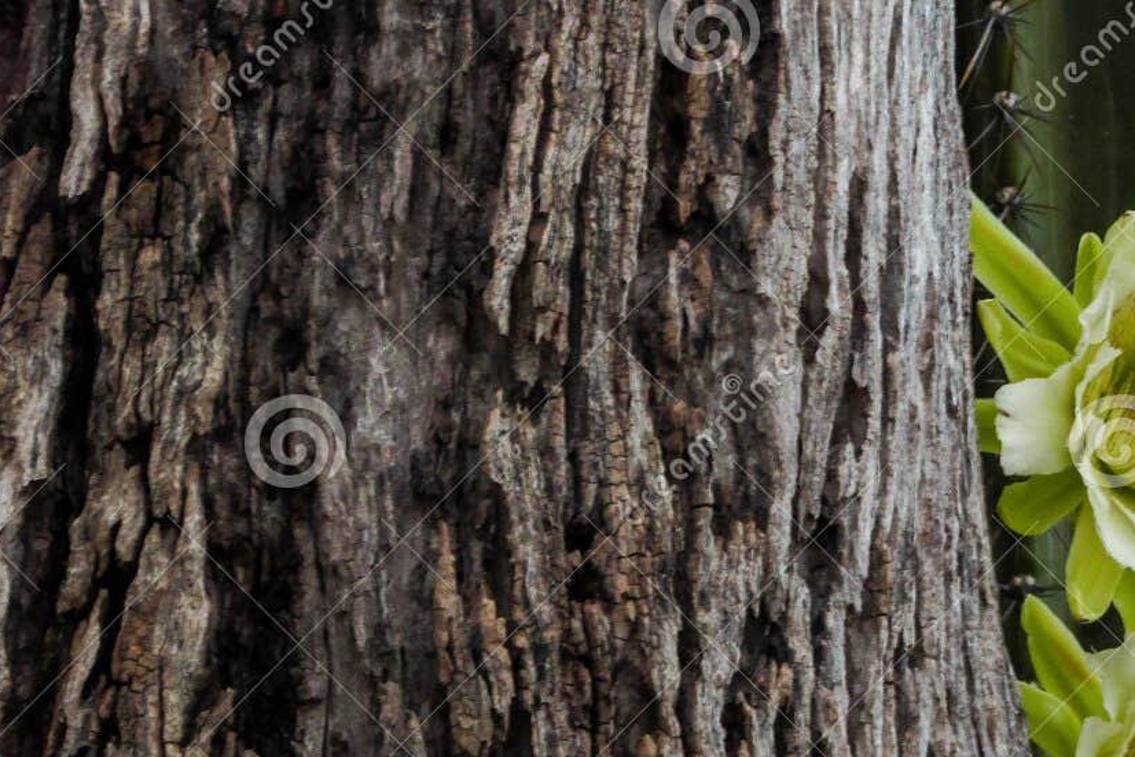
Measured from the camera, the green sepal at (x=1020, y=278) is 76.5 centimetres away.
